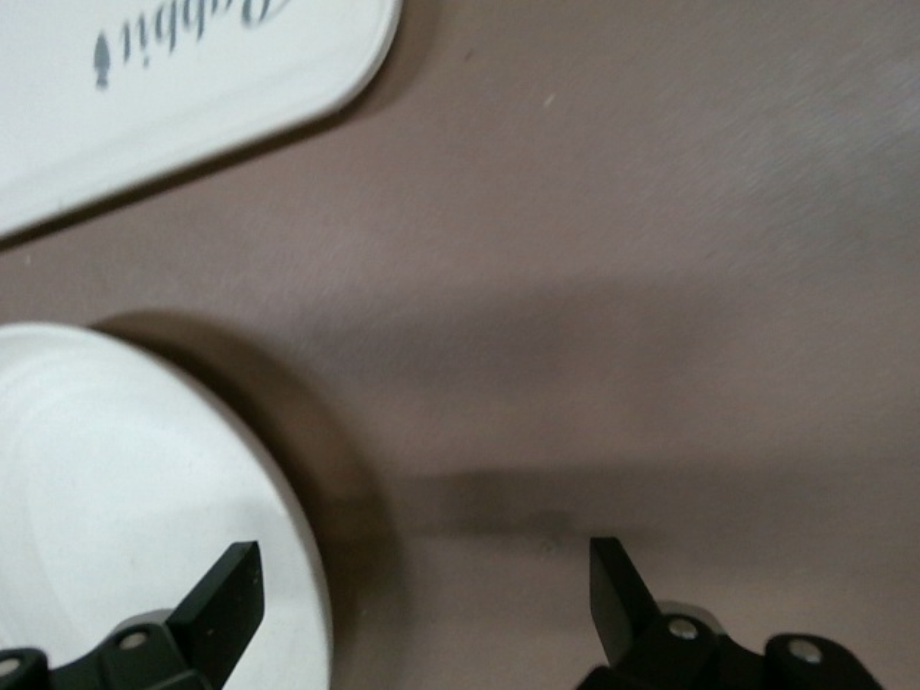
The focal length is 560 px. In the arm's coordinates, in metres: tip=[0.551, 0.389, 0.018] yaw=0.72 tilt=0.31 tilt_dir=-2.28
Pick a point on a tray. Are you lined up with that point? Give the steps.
Tray: pixel (173, 86)
Spot straight below the gripper: (447, 521)
Error right in the picture ~ -0.086 m
Error up in the picture ~ 0.140 m
Picture right, in the arm's axes = (cos(yaw), sin(yaw)) = (cos(0.72), sin(0.72)) = (0.752, 0.659)
Picture up, in the arm's axes = (-sin(yaw), cos(yaw)) = (-0.659, 0.752)
Move = error right * picture right + error up * picture up = -0.086 * (0.752, 0.659) + 0.140 * (-0.659, 0.752) = (-0.157, 0.049) m
Goal = tip + move = (0.551, 0.389) + (-0.157, 0.049) = (0.394, 0.438) m
Distance to move = sqrt((-0.157)**2 + 0.049**2) = 0.164 m
Lined up (within 0.02 m)? 0.164 >= 0.02, so no
